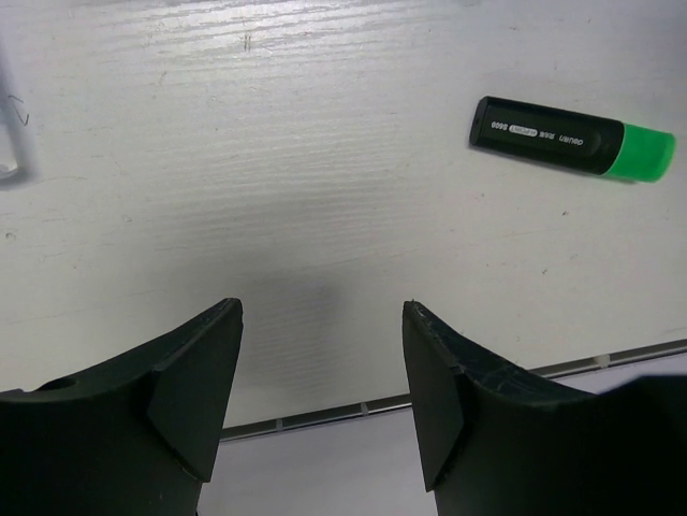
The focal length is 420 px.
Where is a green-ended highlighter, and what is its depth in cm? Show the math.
Position in the image: (590, 144)
Opposite edges: (567, 166), (579, 113)
Size in the image = sqrt((579 - 567)^2 + (166 - 113)^2) = 54 px
Actual size: about 2.6 cm
Depth = focal length * actual size / size in the image = 420 * 2.6 / 54 = 20.2 cm
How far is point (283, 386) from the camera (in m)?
0.248
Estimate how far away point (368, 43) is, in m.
0.191
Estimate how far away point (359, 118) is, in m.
0.202
